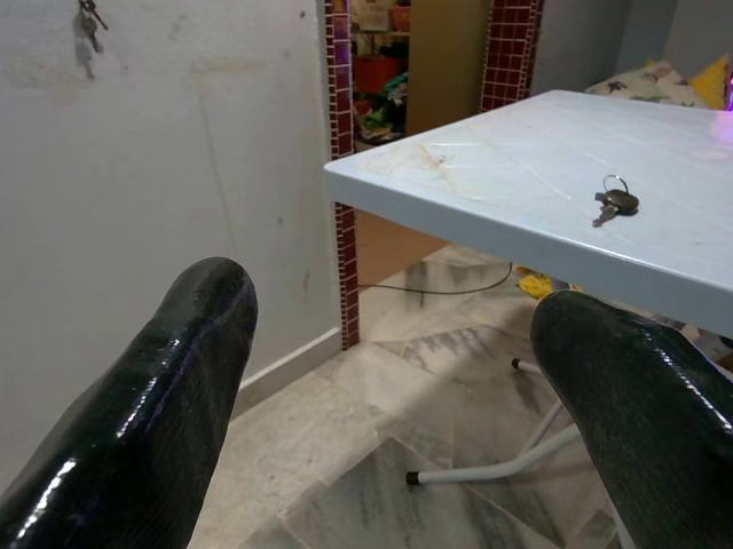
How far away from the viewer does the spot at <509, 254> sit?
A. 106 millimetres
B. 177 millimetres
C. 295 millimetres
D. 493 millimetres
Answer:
D.
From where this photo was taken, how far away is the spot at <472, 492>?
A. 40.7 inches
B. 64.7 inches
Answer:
A.
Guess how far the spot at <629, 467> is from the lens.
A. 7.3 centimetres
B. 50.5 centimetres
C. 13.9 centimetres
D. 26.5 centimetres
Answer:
A.
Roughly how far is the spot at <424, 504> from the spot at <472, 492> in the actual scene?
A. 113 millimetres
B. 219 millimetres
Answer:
A.
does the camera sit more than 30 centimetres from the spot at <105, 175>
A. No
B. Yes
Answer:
B.
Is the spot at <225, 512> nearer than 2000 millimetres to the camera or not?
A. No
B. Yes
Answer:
B.
